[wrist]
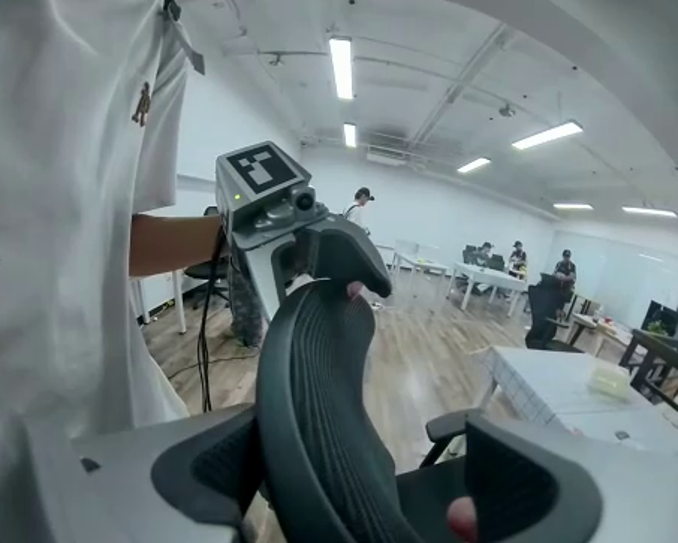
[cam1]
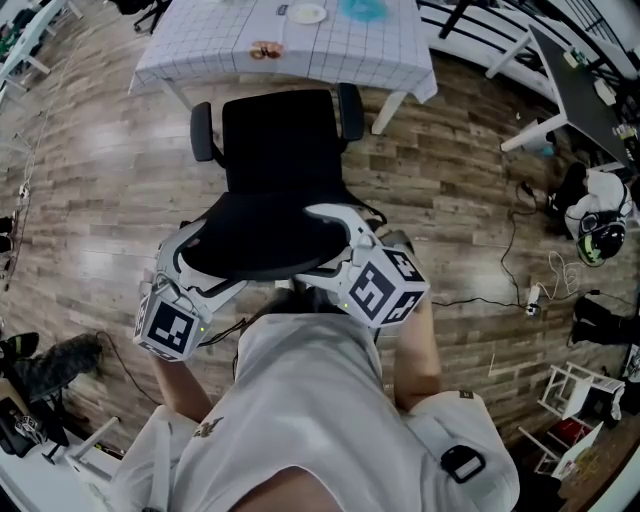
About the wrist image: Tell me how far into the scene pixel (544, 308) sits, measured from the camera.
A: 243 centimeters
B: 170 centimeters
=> B
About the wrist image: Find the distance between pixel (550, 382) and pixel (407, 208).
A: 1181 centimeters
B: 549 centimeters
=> B
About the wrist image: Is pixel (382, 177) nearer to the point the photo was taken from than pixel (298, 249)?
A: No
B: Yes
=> A
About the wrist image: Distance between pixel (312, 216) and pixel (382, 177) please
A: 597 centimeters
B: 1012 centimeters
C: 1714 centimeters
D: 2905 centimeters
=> A
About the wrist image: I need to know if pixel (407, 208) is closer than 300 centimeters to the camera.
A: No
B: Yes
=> A
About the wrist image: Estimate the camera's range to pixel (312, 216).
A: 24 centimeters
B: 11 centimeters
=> A
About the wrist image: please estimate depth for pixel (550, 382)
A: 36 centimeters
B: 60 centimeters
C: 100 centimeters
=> B
